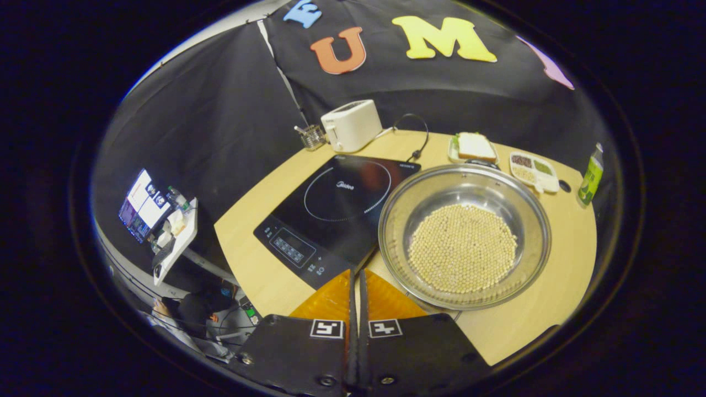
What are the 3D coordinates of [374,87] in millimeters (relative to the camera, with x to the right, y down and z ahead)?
(85, -570, 621)

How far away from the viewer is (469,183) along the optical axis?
0.293 m

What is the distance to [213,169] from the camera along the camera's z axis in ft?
2.555

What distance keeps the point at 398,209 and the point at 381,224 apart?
0.050 metres

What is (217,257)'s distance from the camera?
0.837 m

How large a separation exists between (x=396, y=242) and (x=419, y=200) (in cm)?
10.1

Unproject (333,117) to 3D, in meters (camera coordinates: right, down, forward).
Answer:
(-0.066, -0.300, 0.490)

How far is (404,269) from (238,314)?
160.6cm

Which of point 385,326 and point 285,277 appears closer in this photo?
point 385,326

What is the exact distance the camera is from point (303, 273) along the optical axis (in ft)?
0.788

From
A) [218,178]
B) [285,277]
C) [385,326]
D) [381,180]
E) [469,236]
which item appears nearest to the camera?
[385,326]

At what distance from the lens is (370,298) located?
0.320 feet

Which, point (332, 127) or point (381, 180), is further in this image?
point (332, 127)

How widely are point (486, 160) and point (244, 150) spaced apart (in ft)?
3.394

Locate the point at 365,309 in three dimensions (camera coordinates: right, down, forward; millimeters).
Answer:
(6, 70, 85)

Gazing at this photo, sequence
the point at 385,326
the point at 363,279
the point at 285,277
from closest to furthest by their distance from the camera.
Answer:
the point at 385,326 < the point at 363,279 < the point at 285,277

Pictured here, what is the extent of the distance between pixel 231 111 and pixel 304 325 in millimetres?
990

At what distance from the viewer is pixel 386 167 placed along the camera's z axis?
1.266 feet

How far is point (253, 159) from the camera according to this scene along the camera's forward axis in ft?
2.683

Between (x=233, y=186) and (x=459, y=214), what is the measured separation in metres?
1.146

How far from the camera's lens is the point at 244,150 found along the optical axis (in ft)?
2.529

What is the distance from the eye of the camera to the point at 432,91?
0.510 meters

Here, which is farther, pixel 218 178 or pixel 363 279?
pixel 218 178
